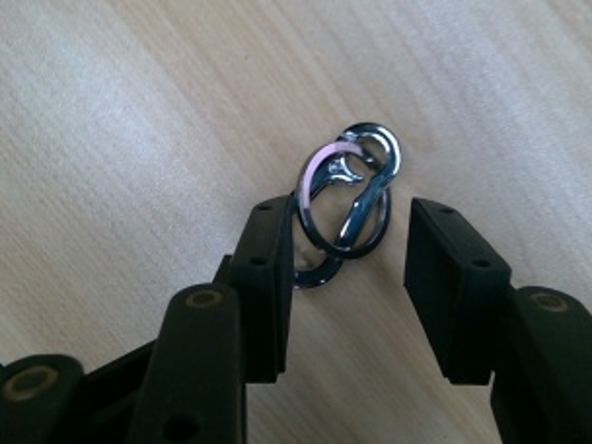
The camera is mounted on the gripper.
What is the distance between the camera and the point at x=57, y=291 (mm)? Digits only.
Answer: 123
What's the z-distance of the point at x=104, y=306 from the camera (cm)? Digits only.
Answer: 12.3
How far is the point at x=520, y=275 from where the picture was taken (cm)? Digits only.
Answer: 11.5
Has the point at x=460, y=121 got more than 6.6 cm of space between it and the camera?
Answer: yes
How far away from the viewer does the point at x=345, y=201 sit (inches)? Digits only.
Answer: 4.6
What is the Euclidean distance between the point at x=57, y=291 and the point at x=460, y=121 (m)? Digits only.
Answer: 0.122
